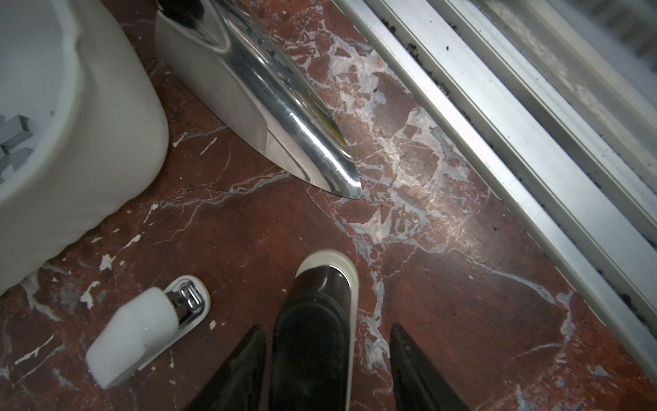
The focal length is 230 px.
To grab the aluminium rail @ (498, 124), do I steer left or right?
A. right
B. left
A.
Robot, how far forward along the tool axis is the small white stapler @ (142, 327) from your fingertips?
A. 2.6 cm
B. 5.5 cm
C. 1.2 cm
C.
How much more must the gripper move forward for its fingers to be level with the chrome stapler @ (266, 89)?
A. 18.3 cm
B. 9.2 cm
B.
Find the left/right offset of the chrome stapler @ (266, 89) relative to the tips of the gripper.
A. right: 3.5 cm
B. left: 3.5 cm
B.
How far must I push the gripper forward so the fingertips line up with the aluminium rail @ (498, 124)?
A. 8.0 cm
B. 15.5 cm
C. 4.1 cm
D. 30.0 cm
A.
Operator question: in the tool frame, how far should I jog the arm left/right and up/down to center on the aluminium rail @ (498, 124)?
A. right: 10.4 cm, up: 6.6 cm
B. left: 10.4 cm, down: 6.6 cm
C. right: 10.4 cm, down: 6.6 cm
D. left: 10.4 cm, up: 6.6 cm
A.
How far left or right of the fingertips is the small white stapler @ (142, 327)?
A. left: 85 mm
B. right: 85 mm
A.
